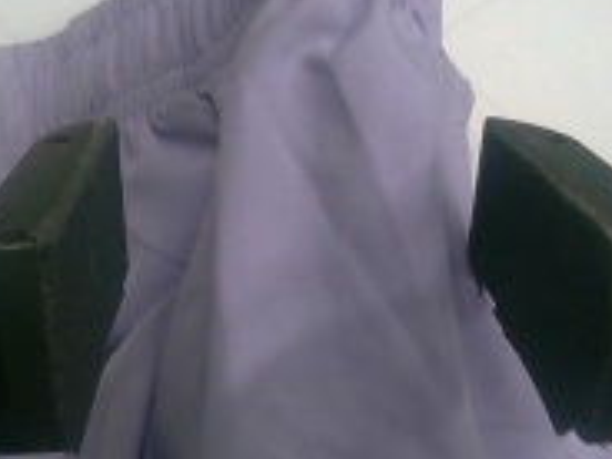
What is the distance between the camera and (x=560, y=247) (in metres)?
0.090

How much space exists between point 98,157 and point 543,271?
60mm

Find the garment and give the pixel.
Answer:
(307, 257)

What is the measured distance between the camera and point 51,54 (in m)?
0.196

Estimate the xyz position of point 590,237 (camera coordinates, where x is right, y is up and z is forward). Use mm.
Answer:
(32, -1, 84)

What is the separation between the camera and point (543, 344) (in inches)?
3.72

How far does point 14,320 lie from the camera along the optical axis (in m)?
0.076

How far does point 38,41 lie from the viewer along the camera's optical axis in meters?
0.200

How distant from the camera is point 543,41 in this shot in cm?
27.6

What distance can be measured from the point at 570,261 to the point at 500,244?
0.055ft

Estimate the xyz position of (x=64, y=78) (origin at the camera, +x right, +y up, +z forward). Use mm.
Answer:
(-65, 41, 191)

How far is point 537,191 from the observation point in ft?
0.309

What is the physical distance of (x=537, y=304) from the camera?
95 millimetres
